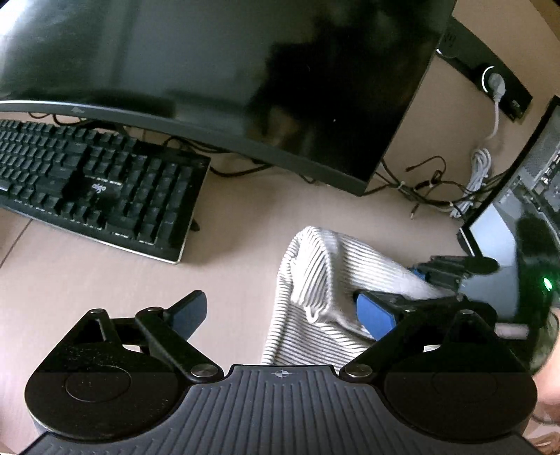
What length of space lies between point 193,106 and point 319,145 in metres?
0.136

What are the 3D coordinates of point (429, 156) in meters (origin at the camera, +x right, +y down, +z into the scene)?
(0.297, -0.151, 0.452)

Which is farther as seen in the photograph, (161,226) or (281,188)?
(281,188)

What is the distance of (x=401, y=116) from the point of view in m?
0.226

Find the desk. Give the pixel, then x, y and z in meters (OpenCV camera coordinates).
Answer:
(88, 280), at (-0.188, 0.048, 0.199)

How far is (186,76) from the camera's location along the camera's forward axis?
21.2 cm

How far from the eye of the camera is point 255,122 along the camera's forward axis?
0.798 feet

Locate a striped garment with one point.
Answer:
(315, 266)

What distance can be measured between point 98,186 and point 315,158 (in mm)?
239

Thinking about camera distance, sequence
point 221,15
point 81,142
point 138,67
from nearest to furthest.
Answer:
point 221,15
point 138,67
point 81,142

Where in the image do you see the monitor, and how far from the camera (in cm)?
[210,88], 22.1 cm

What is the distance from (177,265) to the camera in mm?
250

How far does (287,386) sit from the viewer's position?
2.16 inches

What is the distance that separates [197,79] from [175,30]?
5.9 centimetres

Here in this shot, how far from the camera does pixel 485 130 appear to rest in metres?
0.394

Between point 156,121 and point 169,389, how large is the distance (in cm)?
26.9

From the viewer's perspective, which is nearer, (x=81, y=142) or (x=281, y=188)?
(x=81, y=142)

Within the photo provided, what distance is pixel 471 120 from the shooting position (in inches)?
15.26

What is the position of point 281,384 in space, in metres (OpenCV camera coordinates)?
(0.000, 0.037, 0.055)

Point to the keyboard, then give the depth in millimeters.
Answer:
[95,189], 229 millimeters

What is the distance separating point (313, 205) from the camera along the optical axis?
391 mm
